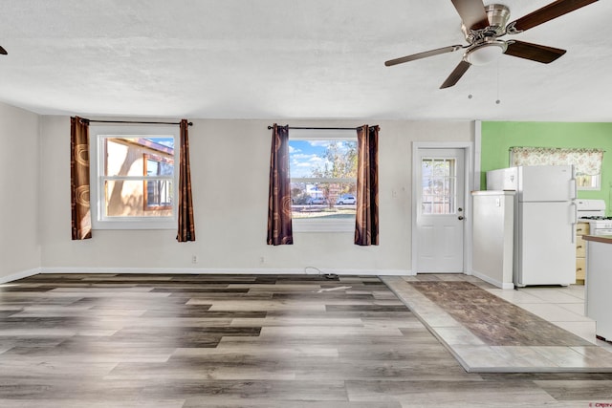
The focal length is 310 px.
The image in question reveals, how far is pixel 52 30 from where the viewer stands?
2.34m

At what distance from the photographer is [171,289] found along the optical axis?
3939 mm

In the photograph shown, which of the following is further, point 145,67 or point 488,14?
point 145,67

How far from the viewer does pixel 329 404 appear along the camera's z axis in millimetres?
1743

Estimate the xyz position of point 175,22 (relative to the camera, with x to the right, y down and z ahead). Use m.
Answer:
(-0.93, -1.30, 2.24)

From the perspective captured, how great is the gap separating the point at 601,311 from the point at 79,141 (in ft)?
20.9

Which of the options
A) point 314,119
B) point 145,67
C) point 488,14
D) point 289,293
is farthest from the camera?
point 314,119

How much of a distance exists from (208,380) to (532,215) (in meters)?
4.20

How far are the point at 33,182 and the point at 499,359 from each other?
19.9 feet

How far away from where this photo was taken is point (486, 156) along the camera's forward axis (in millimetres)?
4844

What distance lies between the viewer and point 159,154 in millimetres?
4930

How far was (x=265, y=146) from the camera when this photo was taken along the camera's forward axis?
482 cm

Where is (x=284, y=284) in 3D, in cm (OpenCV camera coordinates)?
(-29, 108, 423)

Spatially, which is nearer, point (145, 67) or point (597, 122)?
point (145, 67)

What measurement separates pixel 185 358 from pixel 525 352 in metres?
2.48

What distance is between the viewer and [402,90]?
3.54 metres

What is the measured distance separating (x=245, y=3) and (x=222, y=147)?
295 centimetres

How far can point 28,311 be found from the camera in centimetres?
313

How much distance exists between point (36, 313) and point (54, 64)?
2408 mm

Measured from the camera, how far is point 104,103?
409 centimetres

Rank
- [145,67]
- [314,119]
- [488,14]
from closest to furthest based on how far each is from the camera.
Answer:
1. [488,14]
2. [145,67]
3. [314,119]

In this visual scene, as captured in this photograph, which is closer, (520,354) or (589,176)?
(520,354)

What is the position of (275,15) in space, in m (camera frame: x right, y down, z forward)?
(-0.21, -1.30, 2.16)
